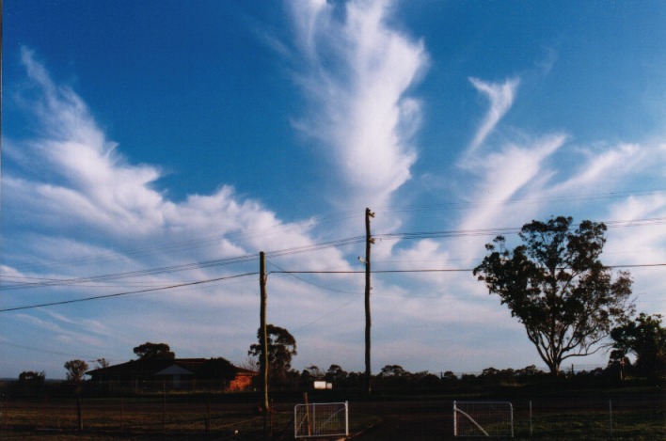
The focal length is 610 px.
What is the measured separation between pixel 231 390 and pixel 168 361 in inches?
937

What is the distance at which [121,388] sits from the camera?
58125 millimetres

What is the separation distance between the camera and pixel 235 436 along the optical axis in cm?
2298

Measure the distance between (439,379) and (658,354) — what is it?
57.9ft

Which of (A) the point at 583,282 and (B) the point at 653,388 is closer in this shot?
(B) the point at 653,388

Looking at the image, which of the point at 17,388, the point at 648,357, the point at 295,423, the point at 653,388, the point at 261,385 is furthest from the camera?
the point at 17,388

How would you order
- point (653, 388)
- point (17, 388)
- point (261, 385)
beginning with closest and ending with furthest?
point (261, 385)
point (653, 388)
point (17, 388)

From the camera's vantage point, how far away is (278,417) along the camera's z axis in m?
29.4

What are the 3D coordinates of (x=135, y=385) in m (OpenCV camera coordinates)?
(-19.90, 16.72, 61.25)

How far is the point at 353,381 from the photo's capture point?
192 feet

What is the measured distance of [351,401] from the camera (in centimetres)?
3772

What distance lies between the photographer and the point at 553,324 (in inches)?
1818

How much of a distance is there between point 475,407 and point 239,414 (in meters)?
12.2

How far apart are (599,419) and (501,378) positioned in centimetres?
3094

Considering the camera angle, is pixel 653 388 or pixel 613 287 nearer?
pixel 653 388

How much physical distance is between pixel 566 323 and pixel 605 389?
24.9 feet

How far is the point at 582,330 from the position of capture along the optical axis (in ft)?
151

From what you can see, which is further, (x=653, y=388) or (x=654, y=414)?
(x=653, y=388)

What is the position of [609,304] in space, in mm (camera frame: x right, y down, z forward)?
(20912, 6341, 45938)

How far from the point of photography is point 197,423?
91.5 ft

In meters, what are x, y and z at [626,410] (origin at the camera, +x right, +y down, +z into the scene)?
(13.04, 8.46, 27.00)

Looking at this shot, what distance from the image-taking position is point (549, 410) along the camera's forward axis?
28516mm

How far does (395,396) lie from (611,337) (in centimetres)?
1757
